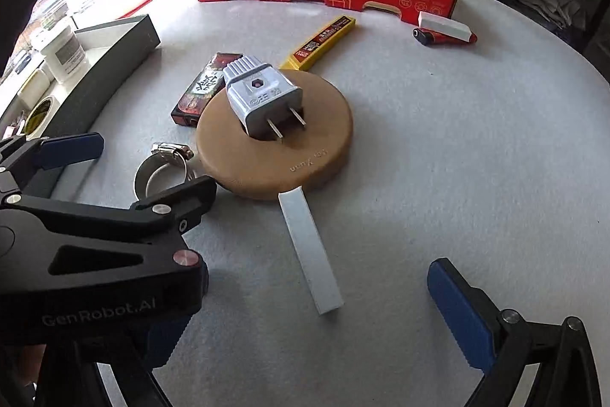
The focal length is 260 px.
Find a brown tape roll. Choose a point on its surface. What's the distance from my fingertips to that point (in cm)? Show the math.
Where the fingertips would meet: at (319, 256), depth ≈ 12.9 cm
Brown tape roll: at (253, 168), depth ≈ 11.6 cm
Ahead = object depth − fingertip depth = 11.6 − 12.9 = -1.3 cm
Right of the fingertips ≈ -3.0 cm
Down from the fingertips ≈ -4.4 cm
Distance = √(ahead² + right² + down²) = √((-1.3)² + (-3.0)² + (-4.4)²) = 5.5 cm
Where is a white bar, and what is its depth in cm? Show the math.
Position in the image: (305, 238)
Edges: (297, 255), (323, 246)
Apparent size = √((323 − 297)² + (255 − 246)²) = 28 px
True size ≈ 1.0 cm
Depth = focal length × true size ÷ apparent size = 260 × 1.0 ÷ 28 = 9.3 cm
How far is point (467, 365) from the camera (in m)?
0.089
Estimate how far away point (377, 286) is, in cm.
10.9
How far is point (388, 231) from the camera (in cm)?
12.0
